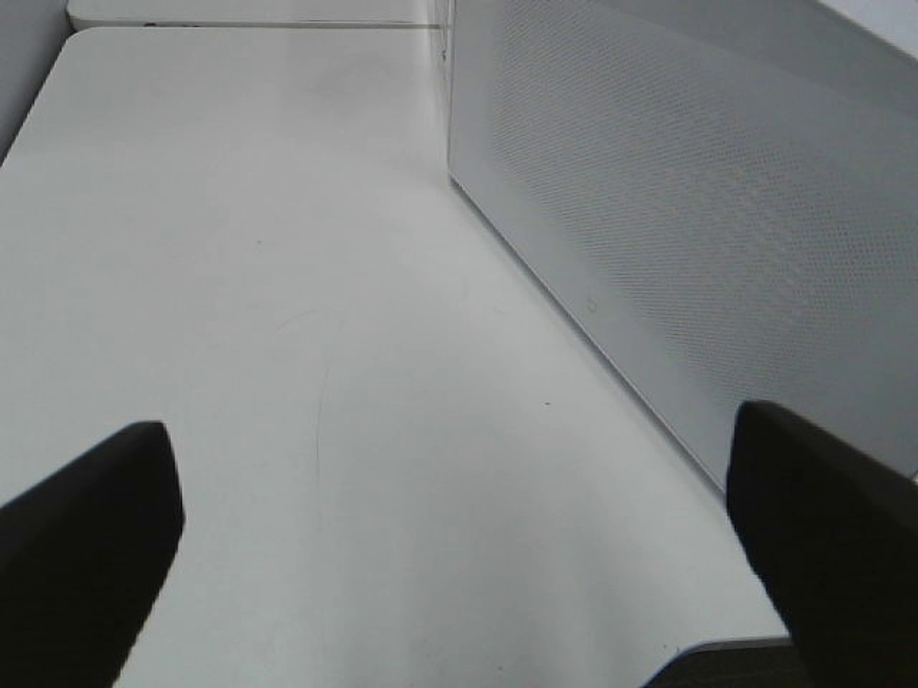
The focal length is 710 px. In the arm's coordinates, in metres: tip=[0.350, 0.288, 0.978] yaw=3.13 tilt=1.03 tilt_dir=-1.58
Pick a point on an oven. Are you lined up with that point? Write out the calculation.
Oven: pixel (689, 217)
Spot straight below the gripper: below the picture
Gap right in the picture ~ 0.107 m
Gap up in the picture ~ 0.181 m
Picture right, in the arm's axes = (cos(yaw), sin(yaw)) = (cos(3.13), sin(3.13)) = (-1.000, 0.012)
Picture up, in the arm's axes = (-sin(yaw), cos(yaw)) = (-0.012, -1.000)
Move = gap right * picture right + gap up * picture up = 0.107 * (-1.000, 0.012) + 0.181 * (-0.012, -1.000) = (-0.109, -0.180) m
New position = tip + move = (0.350, 0.288) + (-0.109, -0.180) = (0.241, 0.108) m
Distance to move = sqrt((-0.109)**2 + (-0.180)**2) = 0.210 m
Lined up (within 0.02 m)? 0.210 >= 0.02, so no
